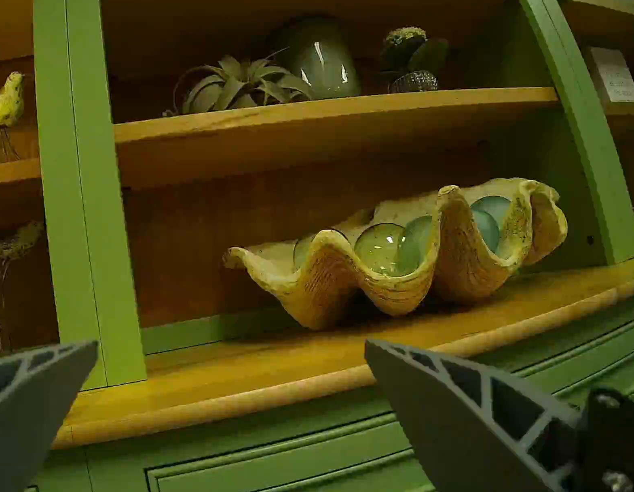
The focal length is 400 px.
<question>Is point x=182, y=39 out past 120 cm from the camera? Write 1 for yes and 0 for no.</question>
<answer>0</answer>
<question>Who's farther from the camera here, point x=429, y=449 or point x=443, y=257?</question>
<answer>Point x=443, y=257</answer>
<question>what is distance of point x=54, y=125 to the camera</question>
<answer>45.8 cm</answer>
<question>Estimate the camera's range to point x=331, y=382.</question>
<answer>36.8 cm</answer>
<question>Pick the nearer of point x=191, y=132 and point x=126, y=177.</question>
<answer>Point x=191, y=132</answer>
